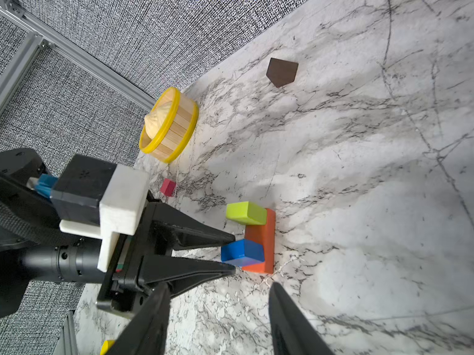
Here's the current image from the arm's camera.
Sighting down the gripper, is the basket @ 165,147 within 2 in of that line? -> No
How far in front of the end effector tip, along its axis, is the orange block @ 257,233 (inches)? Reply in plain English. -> In the gripper's forward direction, the gap from the tips to the orange block @ 257,233 measures 4.1 in.
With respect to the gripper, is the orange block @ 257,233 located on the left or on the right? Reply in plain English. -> Relative to the end effector, the orange block @ 257,233 falls on the right.
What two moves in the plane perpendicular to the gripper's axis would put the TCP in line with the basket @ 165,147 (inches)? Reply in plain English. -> To center the basket @ 165,147 on the tool axis, the gripper moves 4.5 in left and 2.5 in down.
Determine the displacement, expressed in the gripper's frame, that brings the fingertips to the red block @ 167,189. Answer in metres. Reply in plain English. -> In the end effector's own frame, reaching the red block @ 167,189 takes a move of 0.102 m left, 0.124 m down and 0.305 m forward.
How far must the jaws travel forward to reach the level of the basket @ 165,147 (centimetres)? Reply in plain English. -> The axial distance from the jaws to the basket @ 165,147 is 37.4 cm.
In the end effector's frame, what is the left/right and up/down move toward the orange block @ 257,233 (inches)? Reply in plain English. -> The alignment correction needed for the orange block @ 257,233 in the end effector's frame is 1.6 in right and 2.2 in down.
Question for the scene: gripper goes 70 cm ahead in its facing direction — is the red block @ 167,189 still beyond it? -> No
